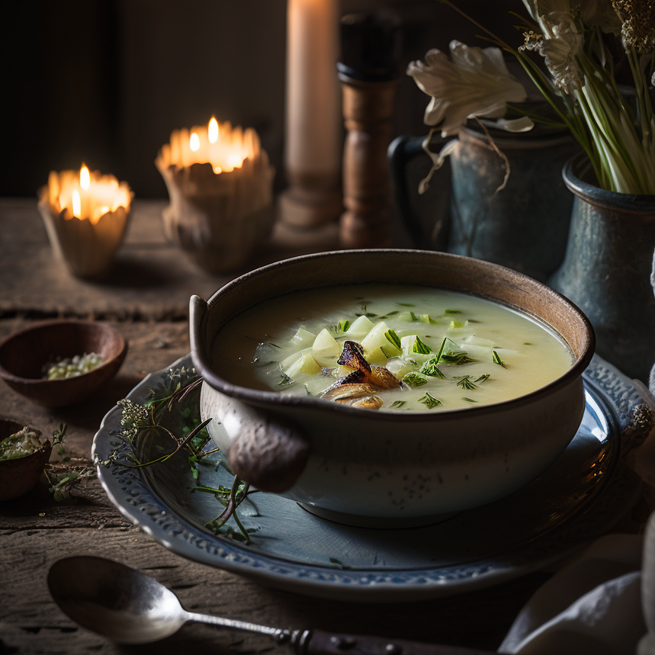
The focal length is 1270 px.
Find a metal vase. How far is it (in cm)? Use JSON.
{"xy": [622, 261], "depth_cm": 72.7}
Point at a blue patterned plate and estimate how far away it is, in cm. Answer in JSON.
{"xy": [388, 551], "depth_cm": 61.6}
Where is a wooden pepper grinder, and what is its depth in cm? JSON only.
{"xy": [367, 124], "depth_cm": 93.2}
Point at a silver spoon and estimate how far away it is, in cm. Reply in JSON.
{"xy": [165, 614], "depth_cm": 58.5}
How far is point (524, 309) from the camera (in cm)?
73.0
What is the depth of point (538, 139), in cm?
79.4
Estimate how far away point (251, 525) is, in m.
0.634
